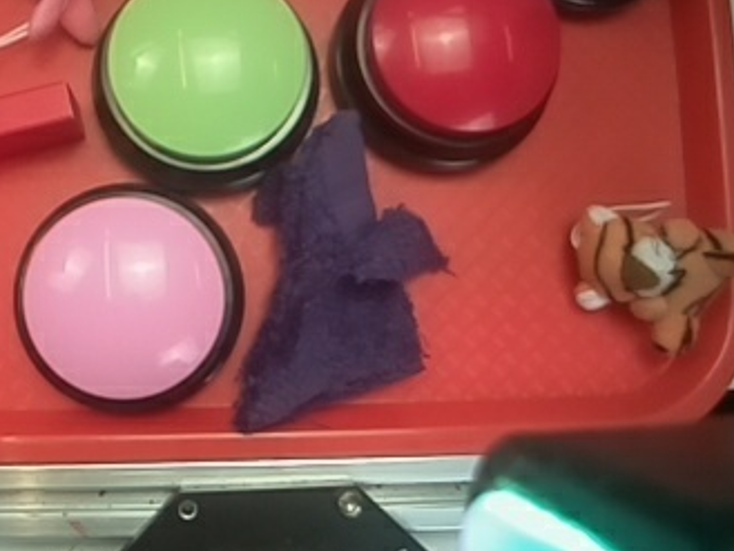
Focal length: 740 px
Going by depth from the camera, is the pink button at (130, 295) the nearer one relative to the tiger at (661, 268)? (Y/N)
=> Y
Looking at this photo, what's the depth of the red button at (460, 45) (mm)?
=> 277mm
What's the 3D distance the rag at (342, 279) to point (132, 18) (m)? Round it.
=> 0.12m
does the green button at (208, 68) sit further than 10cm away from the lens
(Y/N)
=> Y
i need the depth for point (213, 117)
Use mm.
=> 257mm
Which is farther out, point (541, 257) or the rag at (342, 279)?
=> point (541, 257)
